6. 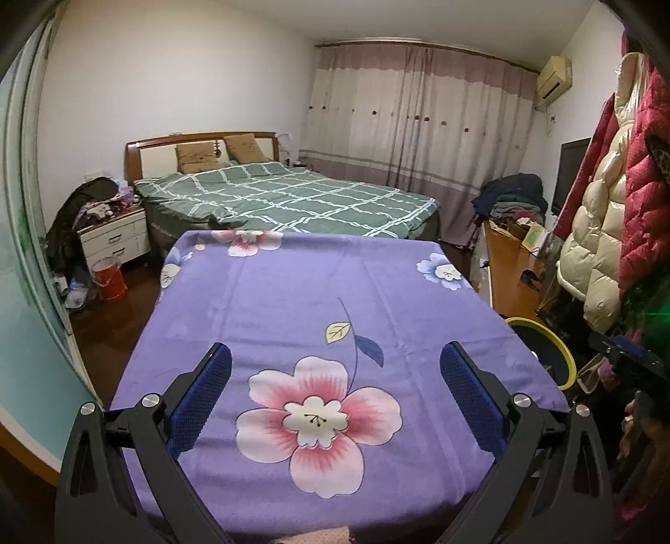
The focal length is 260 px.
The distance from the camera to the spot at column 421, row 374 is 30.2 centimetres.
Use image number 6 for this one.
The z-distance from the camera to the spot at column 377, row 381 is 29.1 centimetres.
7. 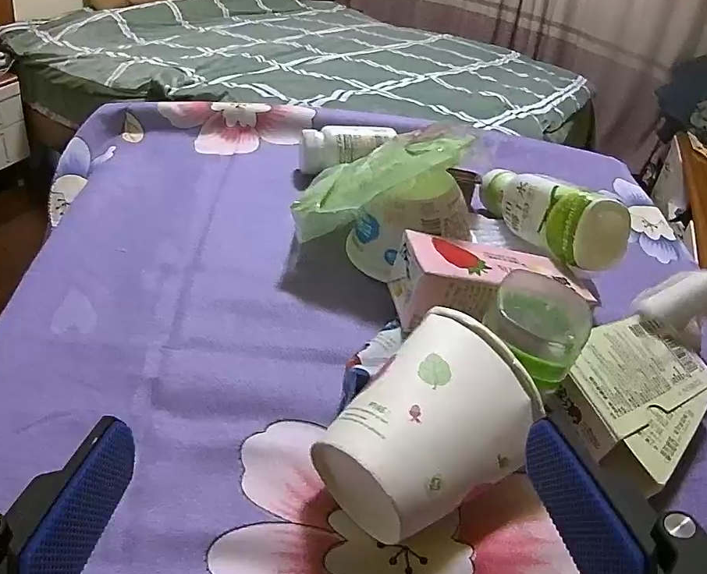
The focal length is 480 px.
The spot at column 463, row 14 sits 279.1 centimetres from the camera.
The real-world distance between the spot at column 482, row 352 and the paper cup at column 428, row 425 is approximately 4.5 centimetres.
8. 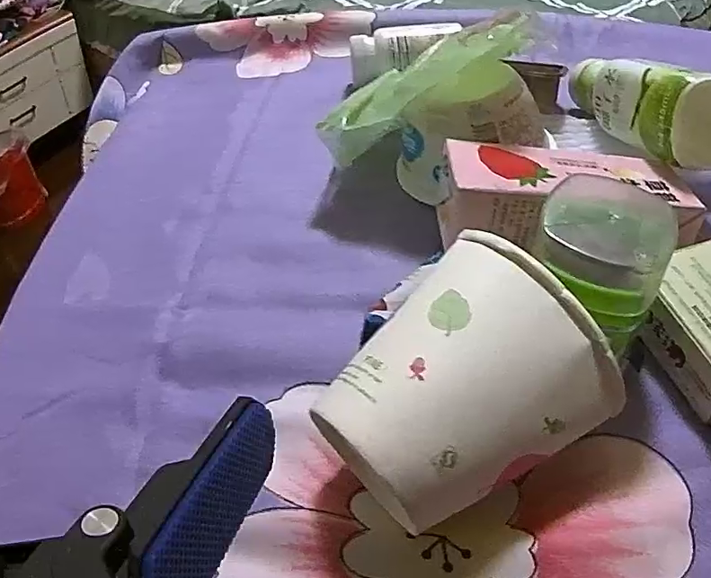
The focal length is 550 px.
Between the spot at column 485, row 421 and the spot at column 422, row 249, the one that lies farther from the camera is the spot at column 422, row 249.
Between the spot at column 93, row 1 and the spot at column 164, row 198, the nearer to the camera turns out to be the spot at column 164, row 198.
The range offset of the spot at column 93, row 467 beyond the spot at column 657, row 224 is 3.2 centimetres.
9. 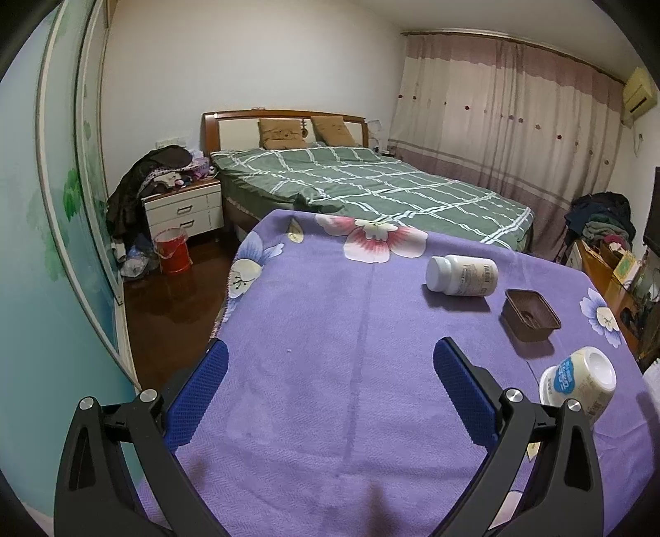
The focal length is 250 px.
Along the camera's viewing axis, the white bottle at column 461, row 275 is 25.4 centimetres out.
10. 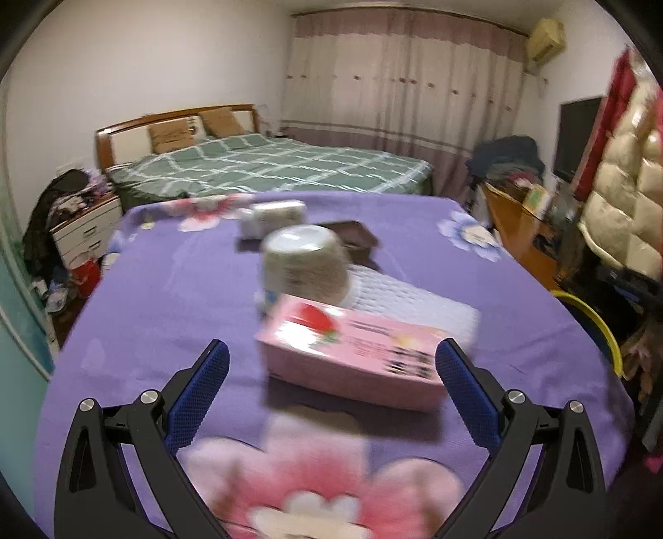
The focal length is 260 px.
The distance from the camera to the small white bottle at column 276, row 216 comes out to 30.9 centimetres.
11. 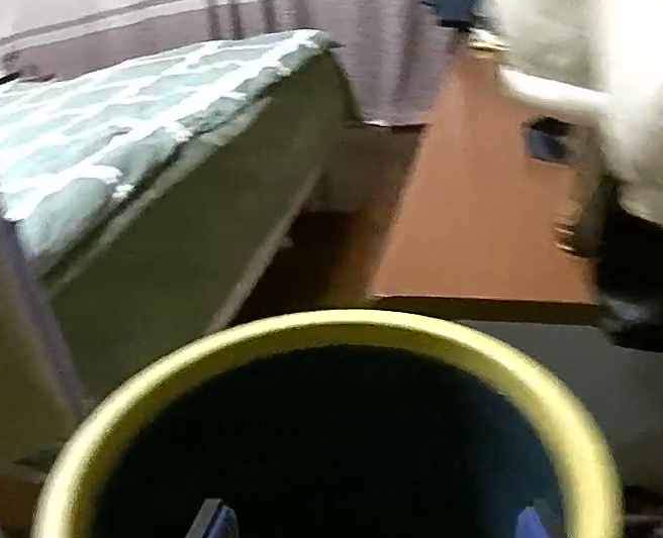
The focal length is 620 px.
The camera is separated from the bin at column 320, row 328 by 32.7 centimetres.
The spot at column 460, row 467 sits 32.0 centimetres from the camera.
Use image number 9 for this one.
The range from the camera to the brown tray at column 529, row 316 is 24.2 centimetres.
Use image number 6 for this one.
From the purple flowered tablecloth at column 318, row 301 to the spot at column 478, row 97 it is 324.4 centimetres.
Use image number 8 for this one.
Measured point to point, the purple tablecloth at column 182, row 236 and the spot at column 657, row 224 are 24.3 centimetres apart.
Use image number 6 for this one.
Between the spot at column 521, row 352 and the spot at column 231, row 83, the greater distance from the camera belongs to the spot at column 231, row 83.
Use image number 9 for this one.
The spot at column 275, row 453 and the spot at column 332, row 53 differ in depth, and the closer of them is the spot at column 275, row 453.
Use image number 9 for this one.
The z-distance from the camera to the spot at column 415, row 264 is 33.1 centimetres.
